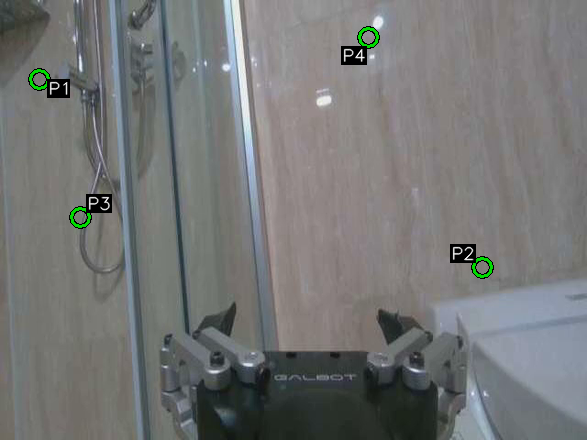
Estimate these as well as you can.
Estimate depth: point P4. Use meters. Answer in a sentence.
I'd say 0.819 m.
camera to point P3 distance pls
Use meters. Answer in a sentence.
It's about 0.912 m away.
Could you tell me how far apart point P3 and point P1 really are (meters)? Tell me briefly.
Best guess: 0.380 m.
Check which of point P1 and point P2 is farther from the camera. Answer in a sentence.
Point P1 is further away.
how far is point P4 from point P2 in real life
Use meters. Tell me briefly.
About 0.540 m, straight-line.
